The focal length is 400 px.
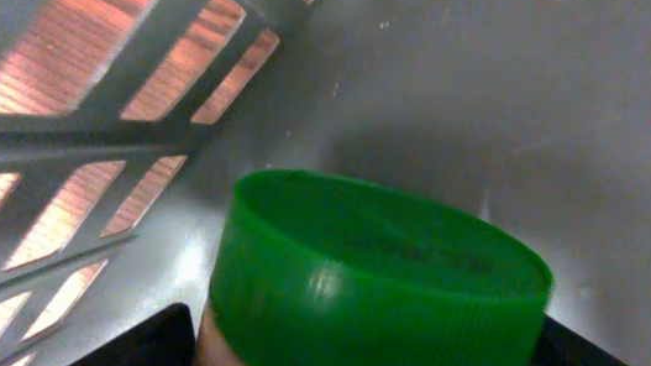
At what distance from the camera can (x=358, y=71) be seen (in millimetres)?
112

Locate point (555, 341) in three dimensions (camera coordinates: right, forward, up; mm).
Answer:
(42, 71, -29)

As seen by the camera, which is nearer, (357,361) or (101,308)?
(357,361)

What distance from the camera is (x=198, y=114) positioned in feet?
0.295

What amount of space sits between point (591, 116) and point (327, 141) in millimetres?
77

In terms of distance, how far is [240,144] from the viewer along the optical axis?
0.377ft

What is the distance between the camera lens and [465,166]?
4.58 inches

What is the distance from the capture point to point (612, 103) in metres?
0.110

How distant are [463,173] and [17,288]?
0.109 m

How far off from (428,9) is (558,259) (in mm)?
85

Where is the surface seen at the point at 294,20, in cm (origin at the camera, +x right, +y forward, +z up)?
(-0.7, 9.9, 4.0)

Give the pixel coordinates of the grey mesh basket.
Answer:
(566, 109)

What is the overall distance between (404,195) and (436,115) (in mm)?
27

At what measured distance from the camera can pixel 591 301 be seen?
123 millimetres

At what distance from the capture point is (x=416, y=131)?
4.53 inches

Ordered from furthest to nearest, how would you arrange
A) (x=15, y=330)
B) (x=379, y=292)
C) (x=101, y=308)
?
(x=101, y=308), (x=15, y=330), (x=379, y=292)

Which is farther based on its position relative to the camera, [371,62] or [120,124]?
[371,62]

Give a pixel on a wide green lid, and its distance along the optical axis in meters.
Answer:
[373, 289], 0.065 meters

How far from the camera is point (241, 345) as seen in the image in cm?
7.2
